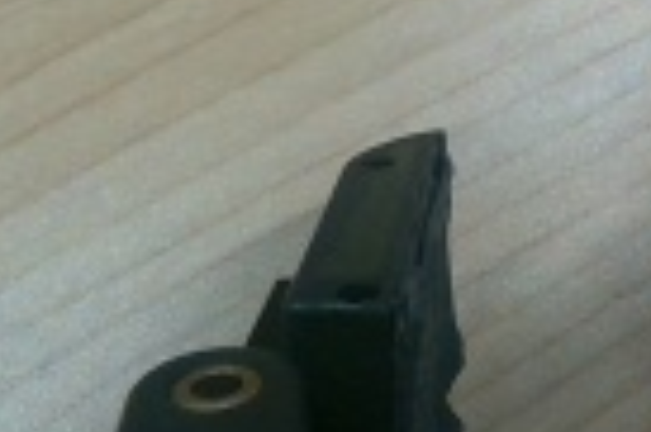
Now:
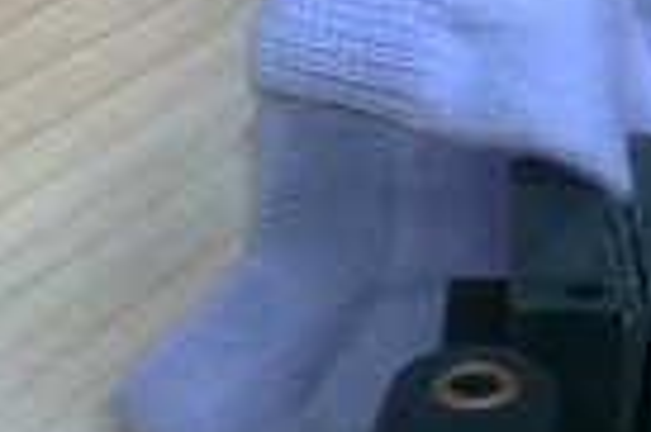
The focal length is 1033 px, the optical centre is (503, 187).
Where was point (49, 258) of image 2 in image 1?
[624, 31]
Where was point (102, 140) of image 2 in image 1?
out of view
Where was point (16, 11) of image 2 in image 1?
out of view
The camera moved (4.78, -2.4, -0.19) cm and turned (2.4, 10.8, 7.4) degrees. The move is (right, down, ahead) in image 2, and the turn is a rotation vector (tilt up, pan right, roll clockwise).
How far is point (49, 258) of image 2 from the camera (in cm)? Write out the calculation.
Match in image 1: (624, 31)
Lens distortion: small
With the camera's turn undone = (624, 31) rotated by (-2.4, -10.8, -7.4) degrees = (411, 74)
Disparity in x = 411 − 49 = 362 px
Pixels from centre = 411 − 503 = -92 px
Depth = (focal length × move right − pixels from centre × move ahead) ÷ disparity = (1033 × 4.78 − (-92) × (-0.19)) ÷ 362 = (4937.74 − 17.48) ÷ 362 = 4920.26 ÷ 362 = 13.6 cm
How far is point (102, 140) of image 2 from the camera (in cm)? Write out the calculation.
Match in image 1: out of view, so can't triangulate
Depth by eye ≈ 14.5 cm
